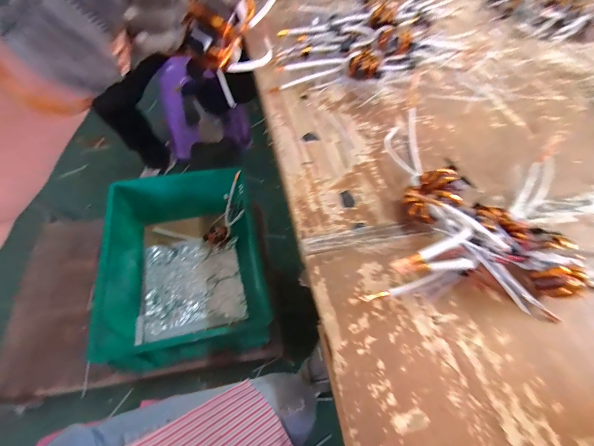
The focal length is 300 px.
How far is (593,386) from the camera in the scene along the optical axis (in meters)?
0.37

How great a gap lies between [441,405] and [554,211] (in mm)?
399

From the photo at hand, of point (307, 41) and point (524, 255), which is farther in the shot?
point (307, 41)

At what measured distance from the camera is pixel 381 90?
2.231ft

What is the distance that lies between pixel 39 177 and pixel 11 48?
132 mm

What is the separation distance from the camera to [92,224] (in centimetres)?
112.4

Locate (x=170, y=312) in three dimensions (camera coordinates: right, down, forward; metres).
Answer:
(-0.389, 0.276, 0.928)

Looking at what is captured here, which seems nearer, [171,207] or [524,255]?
[524,255]

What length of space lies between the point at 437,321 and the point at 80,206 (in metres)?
1.47

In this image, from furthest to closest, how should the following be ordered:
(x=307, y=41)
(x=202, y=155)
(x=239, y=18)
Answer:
1. (x=202, y=155)
2. (x=307, y=41)
3. (x=239, y=18)

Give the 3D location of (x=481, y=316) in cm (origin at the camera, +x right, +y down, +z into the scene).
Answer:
(24.9, 12.6, 40.7)

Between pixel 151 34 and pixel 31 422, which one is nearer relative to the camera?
pixel 151 34

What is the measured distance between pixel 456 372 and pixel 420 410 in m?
0.07

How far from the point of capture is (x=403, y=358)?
37.2 cm

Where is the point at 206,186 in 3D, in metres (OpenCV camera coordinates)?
(-0.314, -0.126, 1.047)

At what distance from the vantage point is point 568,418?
0.35m

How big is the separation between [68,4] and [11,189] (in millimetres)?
181

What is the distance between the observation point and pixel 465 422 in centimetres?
33.8

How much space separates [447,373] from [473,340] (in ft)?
0.19

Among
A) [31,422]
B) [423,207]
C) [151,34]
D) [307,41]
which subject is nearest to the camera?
[151,34]

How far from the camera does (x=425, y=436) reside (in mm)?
329

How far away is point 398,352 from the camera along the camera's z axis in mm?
375

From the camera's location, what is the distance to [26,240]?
1.02 meters
